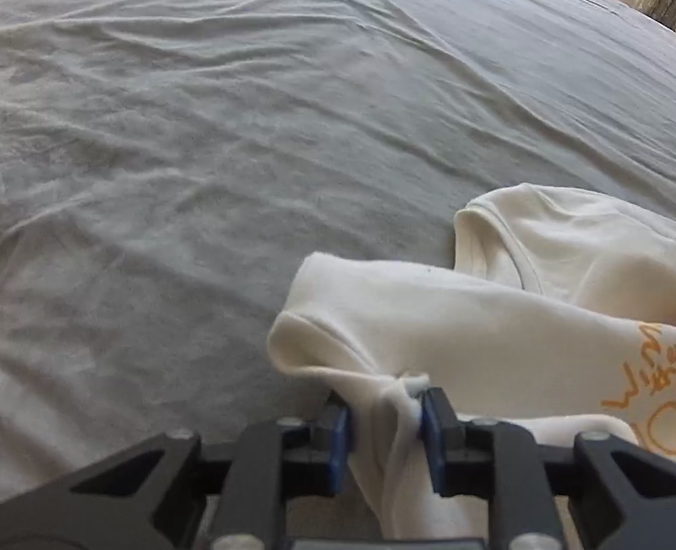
As for pixel (245, 419) and pixel (337, 220), the farther away is pixel (337, 220).
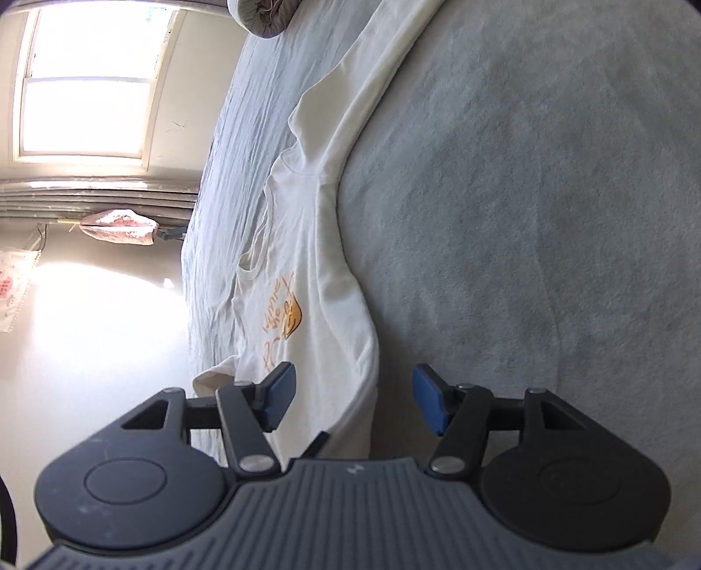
As for pixel (519, 416) and pixel (204, 155), the farther away is pixel (204, 155).
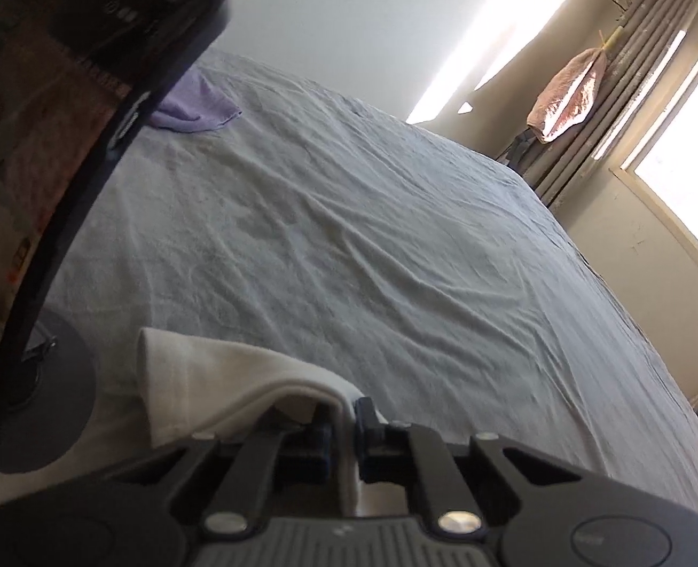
As for pixel (558, 110) and pixel (281, 565), the farther away is pixel (558, 110).
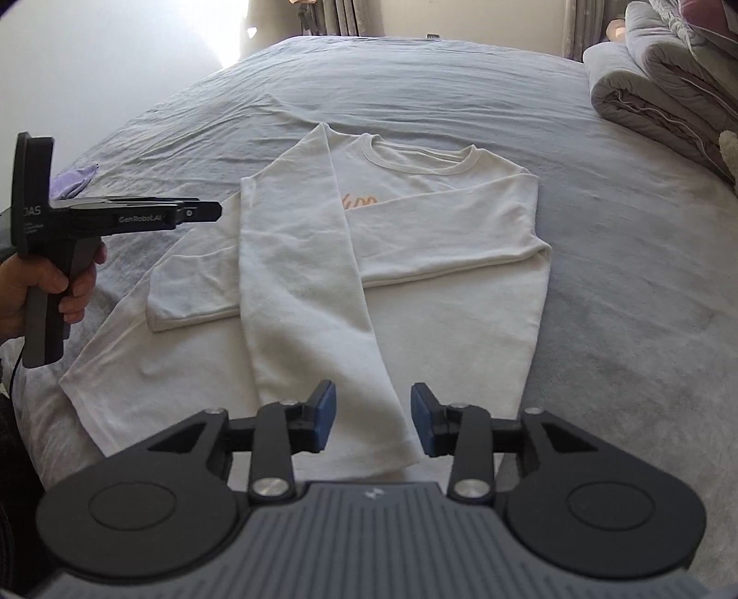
As for pixel (547, 402) and pixel (93, 314), the farther away is pixel (93, 314).
